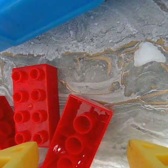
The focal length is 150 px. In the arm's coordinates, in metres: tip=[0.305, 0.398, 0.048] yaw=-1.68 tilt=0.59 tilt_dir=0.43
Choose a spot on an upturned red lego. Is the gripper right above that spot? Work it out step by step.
Upturned red lego: at (75, 140)
Where the gripper would land: (86, 144)
Offset right in the picture ≈ -0.008 m
Offset up in the picture ≈ 0.001 m
Picture right, in the arm's axes = (cos(yaw), sin(yaw)) = (cos(-1.68), sin(-1.68)) = (-0.109, -0.994)
Picture up, in the arm's axes = (-sin(yaw), cos(yaw)) = (0.994, -0.109)
Move = offset right * picture right + offset up * picture up = -0.008 * (-0.109, -0.994) + 0.001 * (0.994, -0.109) = (0.002, 0.008) m
Goal = tip + move = (0.305, 0.398) + (0.002, 0.008) = (0.307, 0.406) m
Length of the move = sqrt(0.002^2 + 0.008^2) = 0.008 m
Lined up (within 0.02 m)? 0.008 < 0.02, so yes
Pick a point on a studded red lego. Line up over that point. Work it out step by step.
Studded red lego: at (33, 104)
Where the gripper would land: (86, 144)
Offset right in the picture ≈ -0.042 m
Offset up in the picture ≈ 0.027 m
Picture right, in the arm's axes = (cos(yaw), sin(yaw)) = (cos(-1.68), sin(-1.68)) = (-0.109, -0.994)
Picture up, in the arm's axes = (-sin(yaw), cos(yaw)) = (0.994, -0.109)
Move = offset right * picture right + offset up * picture up = -0.042 * (-0.109, -0.994) + 0.027 * (0.994, -0.109) = (0.031, 0.039) m
Goal = tip + move = (0.305, 0.398) + (0.031, 0.039) = (0.336, 0.437) m
Length of the move = sqrt(0.031^2 + 0.039^2) = 0.050 m
Lined up before the move (within 0.02 m)? 0.050 >= 0.02, so no
